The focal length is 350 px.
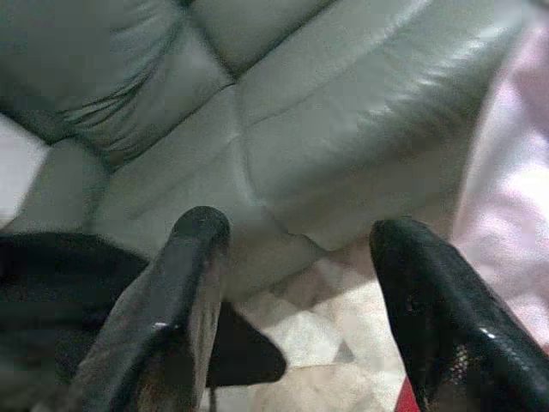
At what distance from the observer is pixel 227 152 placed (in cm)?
76.2

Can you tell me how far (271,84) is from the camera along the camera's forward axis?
0.810 meters

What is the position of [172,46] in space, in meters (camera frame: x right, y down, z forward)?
(-0.280, -0.427, 0.928)

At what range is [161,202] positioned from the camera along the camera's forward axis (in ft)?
2.624

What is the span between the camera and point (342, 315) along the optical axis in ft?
2.791

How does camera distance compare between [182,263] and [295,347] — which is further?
[295,347]

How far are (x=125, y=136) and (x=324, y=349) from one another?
0.775 metres

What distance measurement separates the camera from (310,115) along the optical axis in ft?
2.153

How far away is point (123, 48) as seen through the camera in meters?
0.888

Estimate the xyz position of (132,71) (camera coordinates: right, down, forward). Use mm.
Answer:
(-382, -354, 911)

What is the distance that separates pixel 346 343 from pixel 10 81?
111.1 cm

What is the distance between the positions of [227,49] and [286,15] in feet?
0.577

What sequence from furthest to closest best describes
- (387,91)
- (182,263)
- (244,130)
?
(244,130), (387,91), (182,263)

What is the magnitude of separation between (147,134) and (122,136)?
0.073 metres

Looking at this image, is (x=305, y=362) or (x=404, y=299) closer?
(x=404, y=299)

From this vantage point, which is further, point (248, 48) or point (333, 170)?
point (248, 48)

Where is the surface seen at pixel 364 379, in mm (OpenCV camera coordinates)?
(195, 387, 769)

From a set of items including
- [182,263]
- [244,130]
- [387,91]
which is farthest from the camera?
[244,130]

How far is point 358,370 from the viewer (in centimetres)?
78.4

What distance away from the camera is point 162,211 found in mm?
782

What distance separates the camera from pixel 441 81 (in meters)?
0.546

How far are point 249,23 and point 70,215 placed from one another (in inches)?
26.35

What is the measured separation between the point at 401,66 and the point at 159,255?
617 millimetres
